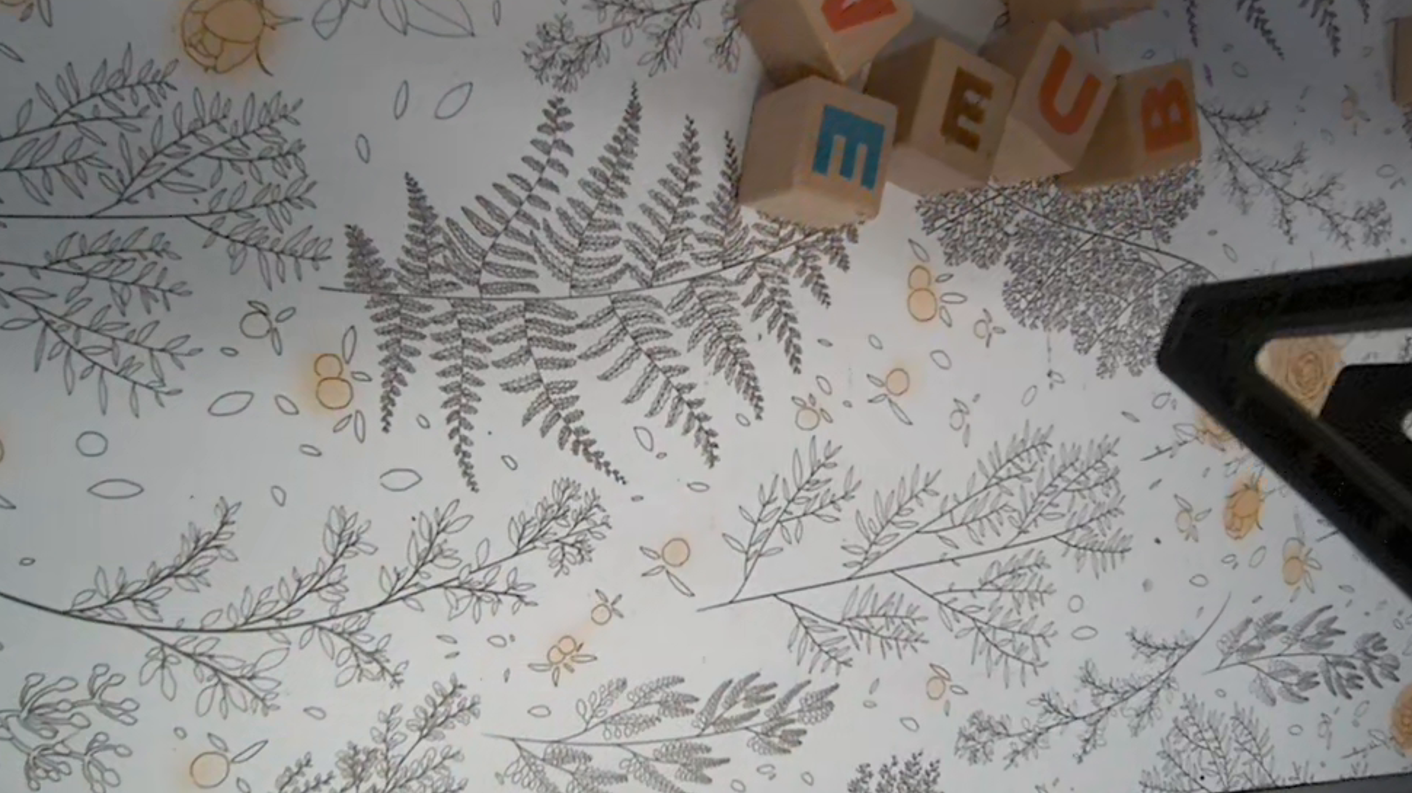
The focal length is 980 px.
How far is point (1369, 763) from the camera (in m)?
0.412
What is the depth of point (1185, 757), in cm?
37.2
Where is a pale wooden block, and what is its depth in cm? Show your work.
Pixel: (814, 160)
Endpoints: (748, 134), (887, 172)
Apparent size = √((887 - 748)² + (172 - 134)²) = 144 px
Physical size ≈ 3.9 cm
Depth = focal length · physical size / apparent size = 980 · 3.9 / 144 = 26.5 cm
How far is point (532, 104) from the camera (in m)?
0.261
